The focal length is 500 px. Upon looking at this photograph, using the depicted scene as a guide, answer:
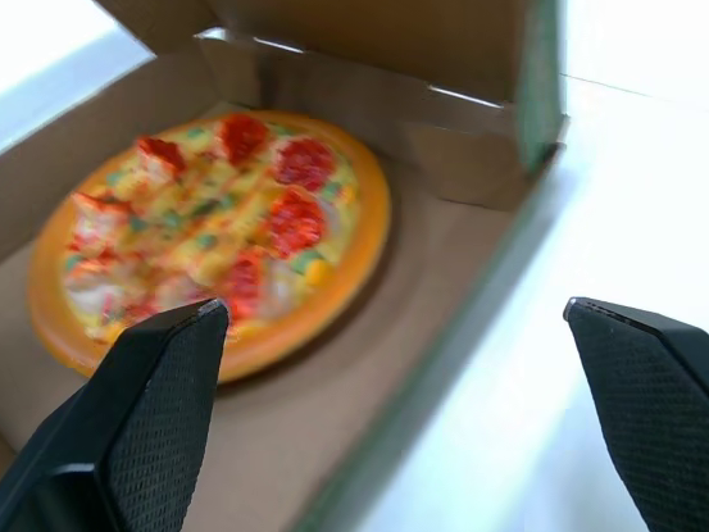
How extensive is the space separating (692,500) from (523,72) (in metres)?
0.132

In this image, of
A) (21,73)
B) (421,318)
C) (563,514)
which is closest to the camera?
(563,514)

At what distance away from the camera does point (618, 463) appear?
0.084 m

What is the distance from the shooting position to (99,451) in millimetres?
57

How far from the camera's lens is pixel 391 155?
26.6 cm

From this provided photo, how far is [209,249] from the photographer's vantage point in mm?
210

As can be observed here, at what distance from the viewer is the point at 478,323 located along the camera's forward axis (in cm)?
20.2

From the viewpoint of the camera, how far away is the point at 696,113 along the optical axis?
26.8 centimetres

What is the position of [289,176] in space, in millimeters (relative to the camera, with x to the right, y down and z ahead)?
(-30, -41, 230)

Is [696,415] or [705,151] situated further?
[705,151]

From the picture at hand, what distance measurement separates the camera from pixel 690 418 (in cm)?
6.6

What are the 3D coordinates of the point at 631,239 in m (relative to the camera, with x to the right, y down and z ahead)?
(0.123, -0.012, 0.221)

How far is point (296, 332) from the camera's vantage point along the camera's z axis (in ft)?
0.597

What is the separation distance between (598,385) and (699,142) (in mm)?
227

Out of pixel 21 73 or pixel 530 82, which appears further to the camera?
pixel 21 73

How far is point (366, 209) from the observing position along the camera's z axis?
212 mm

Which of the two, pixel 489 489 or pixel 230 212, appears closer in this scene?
pixel 489 489

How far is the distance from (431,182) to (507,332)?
0.080 metres

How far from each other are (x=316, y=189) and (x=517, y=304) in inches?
3.90

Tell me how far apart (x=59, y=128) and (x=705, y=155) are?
1.082ft

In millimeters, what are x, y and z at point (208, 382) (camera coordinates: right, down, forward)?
(-27, 21, 91)

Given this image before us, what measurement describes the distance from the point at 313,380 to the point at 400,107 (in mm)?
141

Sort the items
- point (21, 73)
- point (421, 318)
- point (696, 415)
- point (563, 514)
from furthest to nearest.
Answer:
point (21, 73), point (421, 318), point (563, 514), point (696, 415)
